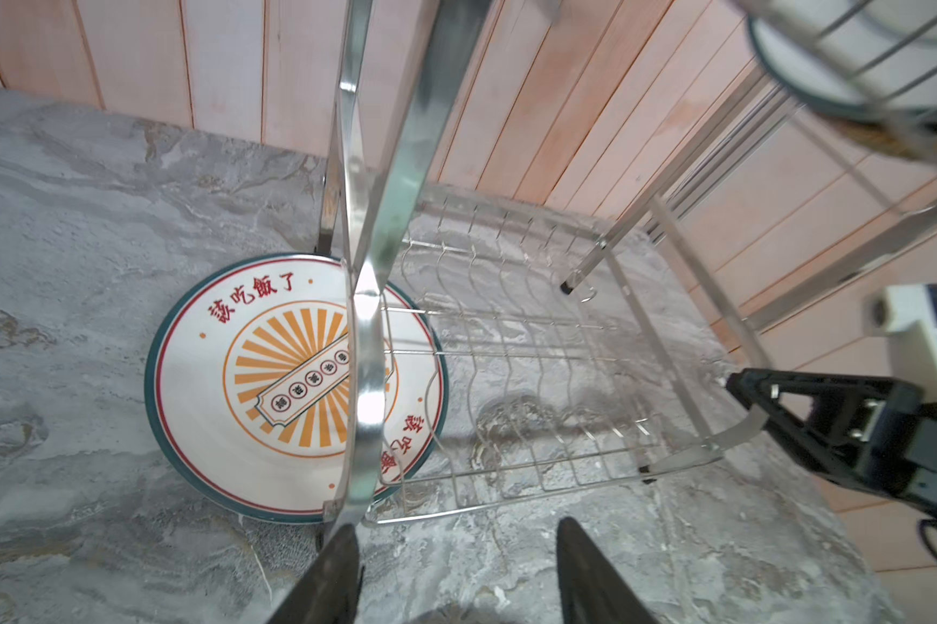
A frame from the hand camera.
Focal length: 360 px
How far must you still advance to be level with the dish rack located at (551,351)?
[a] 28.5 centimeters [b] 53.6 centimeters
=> [a]
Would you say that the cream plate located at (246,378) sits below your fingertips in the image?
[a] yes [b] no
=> [b]
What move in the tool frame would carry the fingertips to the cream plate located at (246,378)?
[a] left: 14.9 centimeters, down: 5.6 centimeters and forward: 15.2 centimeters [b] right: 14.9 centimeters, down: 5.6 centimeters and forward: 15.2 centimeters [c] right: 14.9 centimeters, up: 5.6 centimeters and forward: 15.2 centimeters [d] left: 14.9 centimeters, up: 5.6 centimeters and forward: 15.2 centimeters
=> [a]
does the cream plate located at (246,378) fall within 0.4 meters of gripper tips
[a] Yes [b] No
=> [a]
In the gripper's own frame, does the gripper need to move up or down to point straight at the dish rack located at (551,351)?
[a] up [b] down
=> [b]
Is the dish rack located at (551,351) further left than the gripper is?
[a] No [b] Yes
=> [a]
